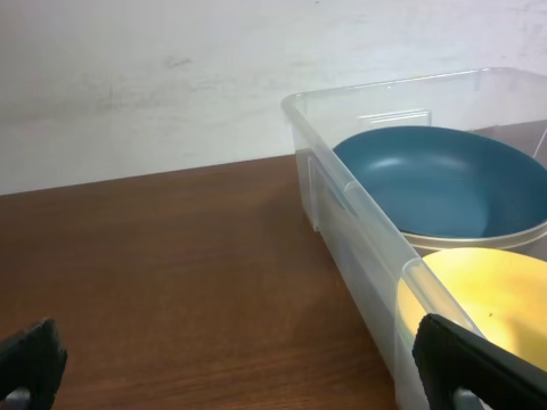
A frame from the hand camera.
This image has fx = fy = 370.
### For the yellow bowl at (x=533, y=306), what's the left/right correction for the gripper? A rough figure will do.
Right by 8 inches

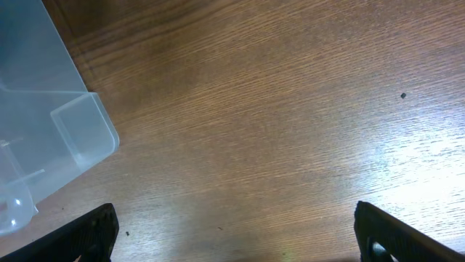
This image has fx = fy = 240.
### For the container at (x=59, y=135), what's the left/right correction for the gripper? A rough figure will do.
Left by 9 inches

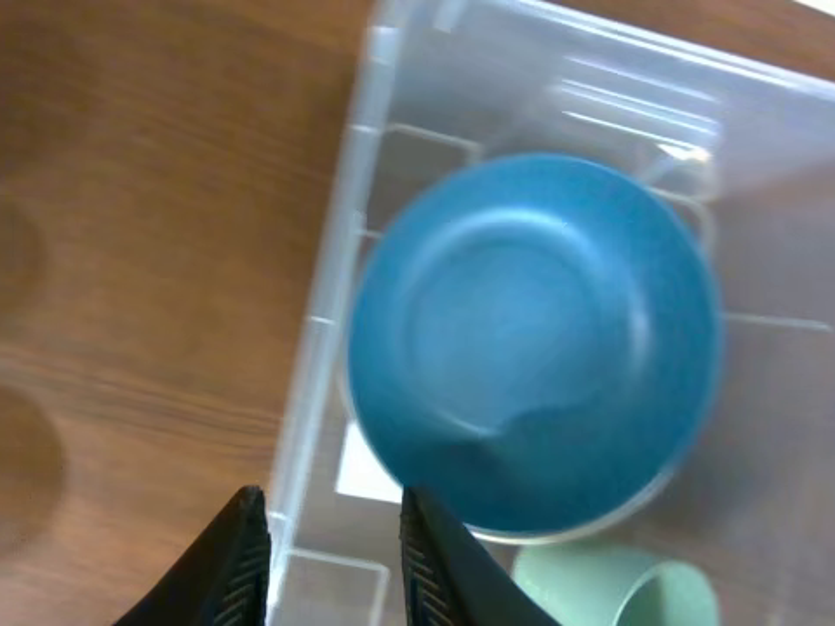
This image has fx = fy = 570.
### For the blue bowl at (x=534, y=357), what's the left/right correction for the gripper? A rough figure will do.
Right by 5 inches

